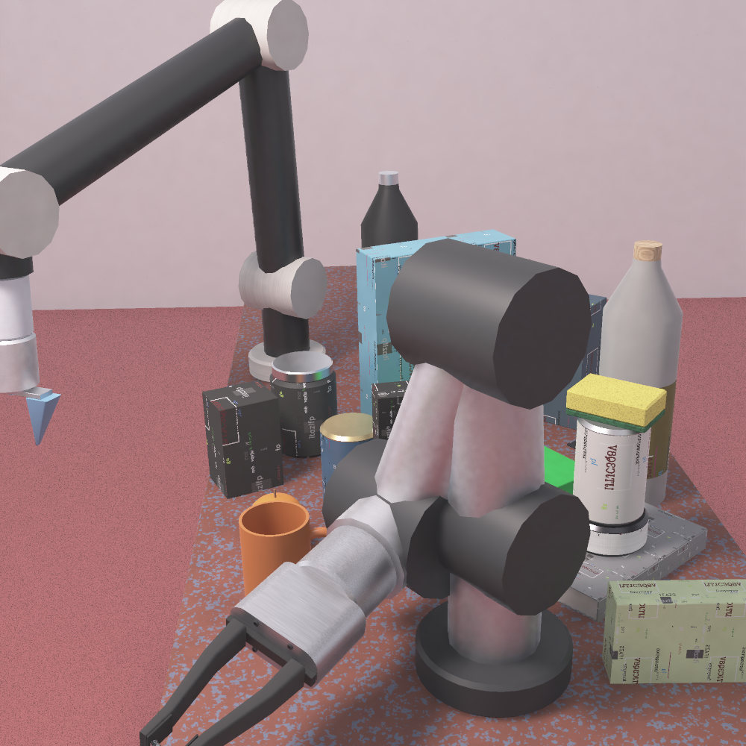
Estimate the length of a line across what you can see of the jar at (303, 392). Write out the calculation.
Physical size ≈ 14.1 cm
Endpoints: (302, 351), (306, 457)
Apparent size = sqrt((306 - 302)^2 + (457 - 351)^2) = 106 px
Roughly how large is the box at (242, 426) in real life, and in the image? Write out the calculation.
Physical size ≈ 13.6 cm
Endpoints: (239, 384), (249, 493)
Apparent size = sqrt((249 - 239)^2 + (493 - 384)^2) = 109 px
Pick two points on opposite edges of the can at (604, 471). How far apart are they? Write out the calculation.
Physical size ≈ 7.2 cm
Endpoints: (574, 469), (646, 476)
Apparent size = sqrt((646 - 574)^2 + (476 - 469)^2) = 72 px
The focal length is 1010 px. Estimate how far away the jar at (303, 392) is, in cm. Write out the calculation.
Depth = focal length * physical size / apparent size = 1010 * 14.1 / 106 = 134.3 cm
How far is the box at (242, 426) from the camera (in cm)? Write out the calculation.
Depth = focal length * physical size / apparent size = 1010 * 13.6 / 109 = 126.0 cm
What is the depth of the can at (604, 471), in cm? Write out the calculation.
Depth = focal length * physical size / apparent size = 1010 * 7.2 / 72 = 101.0 cm
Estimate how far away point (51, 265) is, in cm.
400.5
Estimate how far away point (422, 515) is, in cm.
83.8
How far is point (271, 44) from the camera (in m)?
1.361
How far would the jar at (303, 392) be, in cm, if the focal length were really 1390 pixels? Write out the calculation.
Depth = focal length * physical size / apparent size = 1390 * 14.1 / 106 = 184.9 cm
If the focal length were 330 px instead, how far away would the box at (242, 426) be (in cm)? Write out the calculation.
Depth = focal length * physical size / apparent size = 330 * 13.6 / 109 = 41.2 cm
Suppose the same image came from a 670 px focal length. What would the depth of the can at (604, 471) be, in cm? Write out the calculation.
Depth = focal length * physical size / apparent size = 670 * 7.2 / 72 = 67.0 cm
